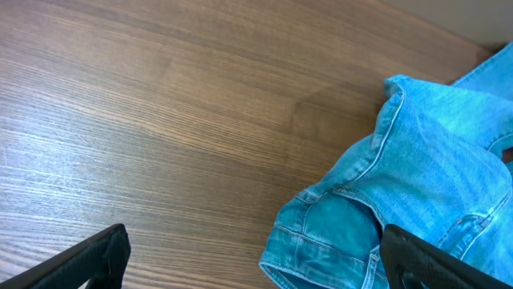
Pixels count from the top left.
How far am I from the jeans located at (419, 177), measured at the fingertips? 9.4 in
